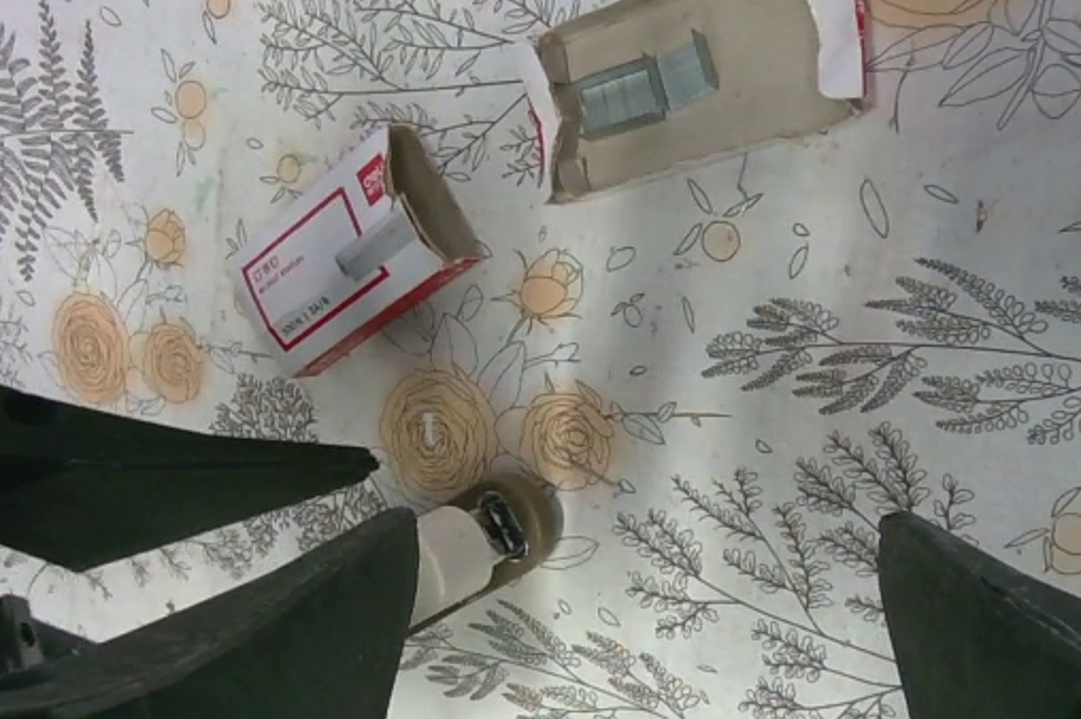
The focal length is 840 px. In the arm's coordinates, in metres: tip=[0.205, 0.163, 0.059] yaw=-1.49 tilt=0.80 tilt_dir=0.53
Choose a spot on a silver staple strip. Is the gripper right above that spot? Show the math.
Silver staple strip: pixel (643, 86)
Going straight down, the gripper lands at: (743, 472)
Error right in the image ~ -0.025 m
Error up in the image ~ 0.090 m
Image right, in the arm's axes = (cos(yaw), sin(yaw)) = (cos(-1.49), sin(-1.49)) = (0.081, -0.997)
Image up, in the arm's axes = (-sin(yaw), cos(yaw)) = (0.997, 0.081)
Move = error right * image right + error up * image up = -0.025 * (0.081, -0.997) + 0.090 * (0.997, 0.081) = (0.088, 0.032) m
Target = tip + move = (0.205, 0.163) + (0.088, 0.032) = (0.293, 0.195) m
Length of the move = sqrt(0.088**2 + 0.032**2) = 0.094 m
Lined up (within 0.02 m)? 0.094 >= 0.02, so no
